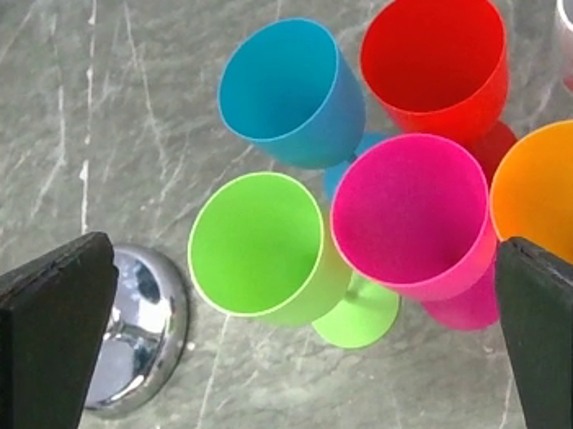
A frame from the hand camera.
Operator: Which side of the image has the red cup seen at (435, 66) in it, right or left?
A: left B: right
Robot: B
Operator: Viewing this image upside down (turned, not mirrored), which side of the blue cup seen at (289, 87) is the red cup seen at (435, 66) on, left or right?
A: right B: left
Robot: B
